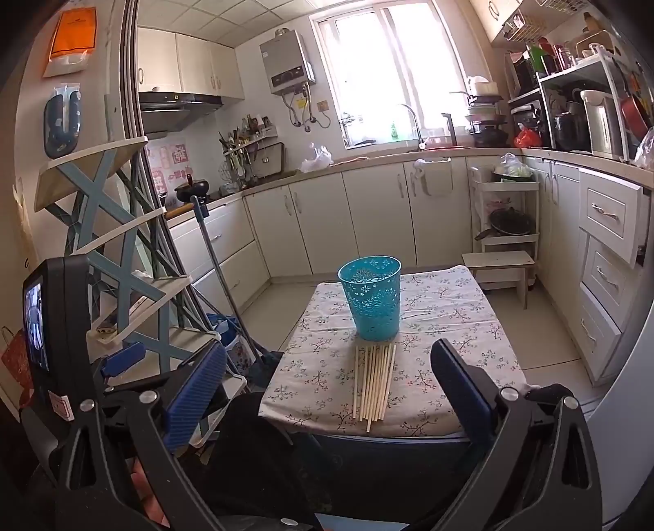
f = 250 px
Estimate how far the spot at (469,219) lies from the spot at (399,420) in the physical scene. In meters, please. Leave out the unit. 1.31
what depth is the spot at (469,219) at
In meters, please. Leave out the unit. 1.30
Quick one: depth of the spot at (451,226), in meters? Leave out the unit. 1.36
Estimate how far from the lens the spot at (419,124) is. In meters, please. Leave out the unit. 1.60
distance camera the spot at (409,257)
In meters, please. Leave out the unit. 1.55
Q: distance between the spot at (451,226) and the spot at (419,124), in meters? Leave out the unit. 0.90
